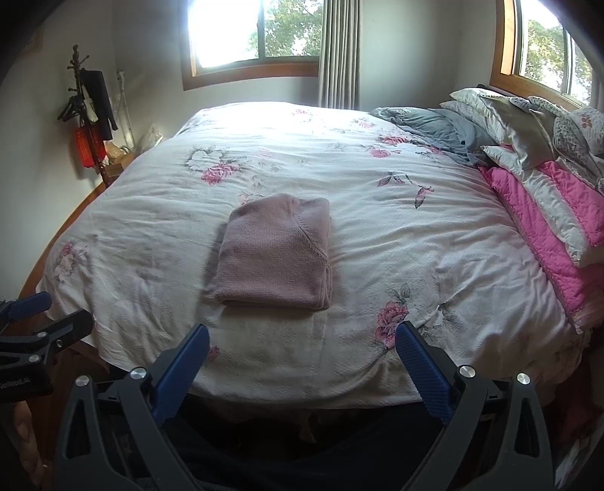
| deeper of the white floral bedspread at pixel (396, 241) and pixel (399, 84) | pixel (399, 84) |
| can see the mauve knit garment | True. |
